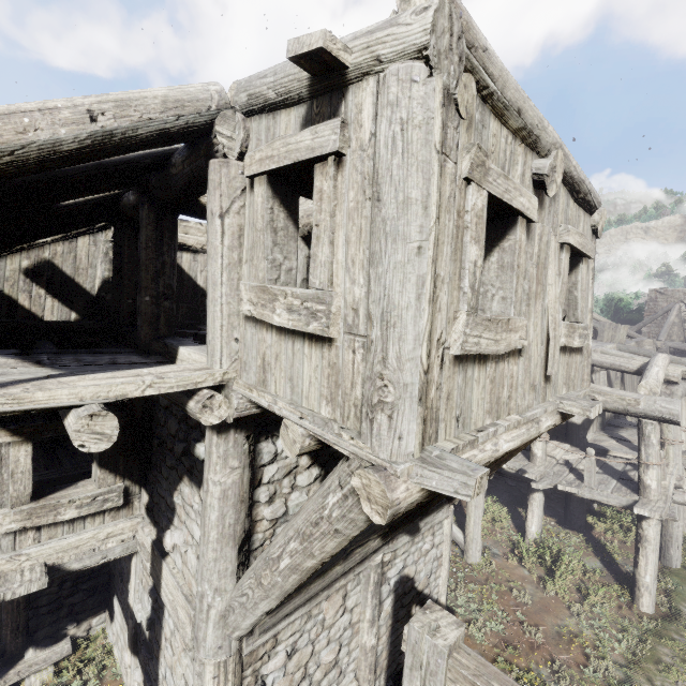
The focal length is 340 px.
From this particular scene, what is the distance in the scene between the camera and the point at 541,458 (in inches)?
381

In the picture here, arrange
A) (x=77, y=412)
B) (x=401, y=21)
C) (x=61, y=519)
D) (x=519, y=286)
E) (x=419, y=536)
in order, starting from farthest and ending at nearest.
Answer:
(x=419, y=536), (x=61, y=519), (x=519, y=286), (x=77, y=412), (x=401, y=21)

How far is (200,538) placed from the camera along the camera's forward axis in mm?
3762

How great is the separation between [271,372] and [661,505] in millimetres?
9558

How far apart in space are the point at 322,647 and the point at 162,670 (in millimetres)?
2173

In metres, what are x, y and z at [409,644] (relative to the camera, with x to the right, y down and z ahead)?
(0.46, 2.08, 2.36)

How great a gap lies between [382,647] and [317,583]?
3.36m

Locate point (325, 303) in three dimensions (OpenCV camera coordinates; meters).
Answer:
(-0.13, -0.29, 2.51)

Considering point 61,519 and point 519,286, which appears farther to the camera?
point 61,519

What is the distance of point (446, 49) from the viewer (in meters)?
2.04

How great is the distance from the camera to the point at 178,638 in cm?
437

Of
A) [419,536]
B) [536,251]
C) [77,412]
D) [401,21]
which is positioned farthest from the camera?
[419,536]

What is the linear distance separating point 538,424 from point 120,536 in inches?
241

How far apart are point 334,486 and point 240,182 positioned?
2.97m

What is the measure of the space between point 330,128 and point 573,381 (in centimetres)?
471

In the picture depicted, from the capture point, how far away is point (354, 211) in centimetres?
239

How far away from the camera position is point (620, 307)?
1911 inches

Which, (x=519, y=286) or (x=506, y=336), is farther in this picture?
(x=519, y=286)

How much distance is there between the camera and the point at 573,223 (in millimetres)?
4473

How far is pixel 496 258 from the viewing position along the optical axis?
3.23 meters

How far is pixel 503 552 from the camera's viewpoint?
9.62 meters

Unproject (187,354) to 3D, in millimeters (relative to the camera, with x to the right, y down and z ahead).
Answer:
(-1915, 138, 4211)

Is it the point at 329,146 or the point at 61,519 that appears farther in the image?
the point at 61,519
